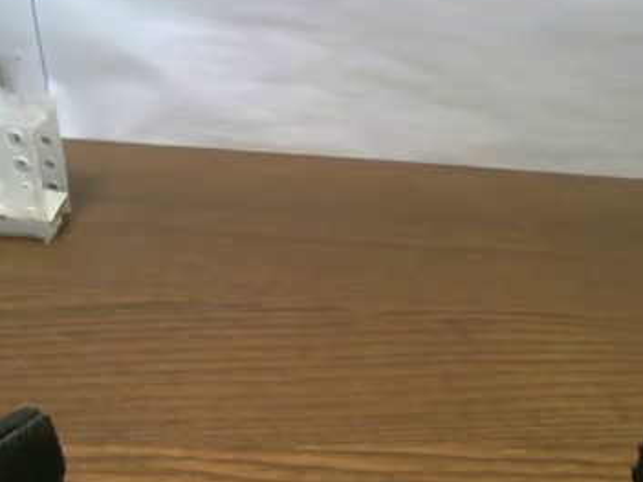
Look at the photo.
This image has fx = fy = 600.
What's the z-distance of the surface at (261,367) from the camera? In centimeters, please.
It's about 35.8 cm away.
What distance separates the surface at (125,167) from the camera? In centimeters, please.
The surface at (125,167) sits about 56.8 cm away.
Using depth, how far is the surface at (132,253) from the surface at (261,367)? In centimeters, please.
I get 15.1 cm.
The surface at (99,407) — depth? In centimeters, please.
Close to 31.9 cm.
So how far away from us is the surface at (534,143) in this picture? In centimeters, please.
About 64.6 cm from the camera.
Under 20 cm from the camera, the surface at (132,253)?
no
